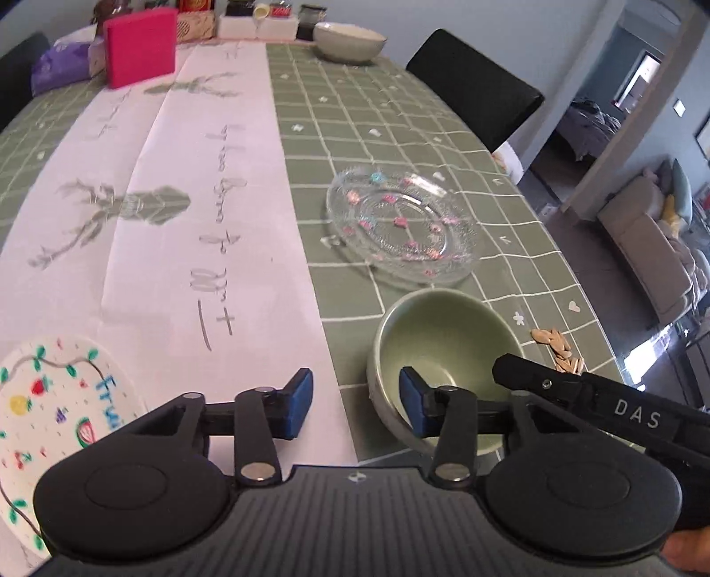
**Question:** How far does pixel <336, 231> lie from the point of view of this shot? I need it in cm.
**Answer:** 26.8 centimeters

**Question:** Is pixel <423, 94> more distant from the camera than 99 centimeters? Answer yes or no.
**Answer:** no

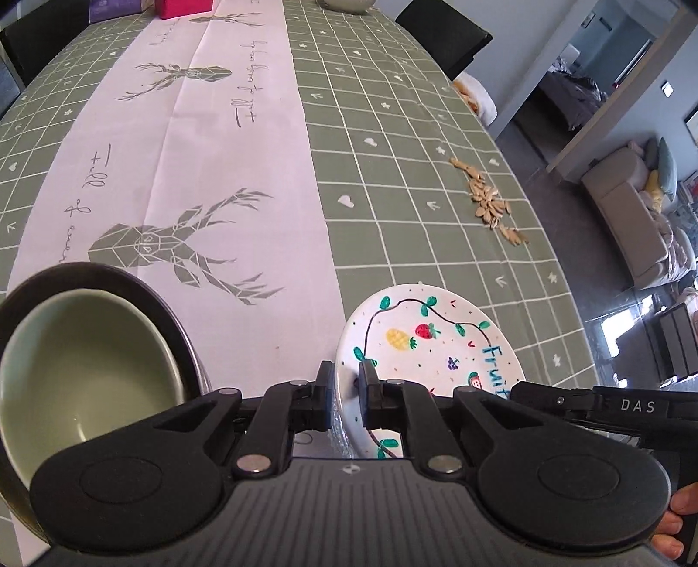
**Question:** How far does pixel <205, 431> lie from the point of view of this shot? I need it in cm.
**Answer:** 6.8 centimeters

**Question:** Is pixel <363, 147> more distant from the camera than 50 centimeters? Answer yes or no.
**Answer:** no

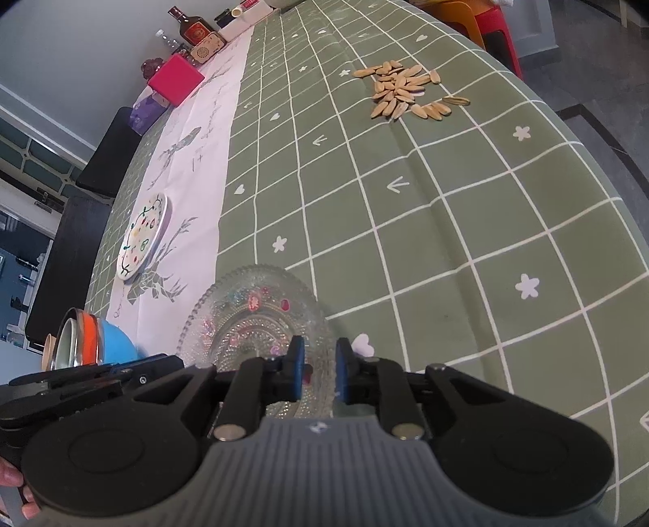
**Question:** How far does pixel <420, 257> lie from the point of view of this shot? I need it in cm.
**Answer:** 16.7 centimeters

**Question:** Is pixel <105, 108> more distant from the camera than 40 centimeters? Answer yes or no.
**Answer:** yes

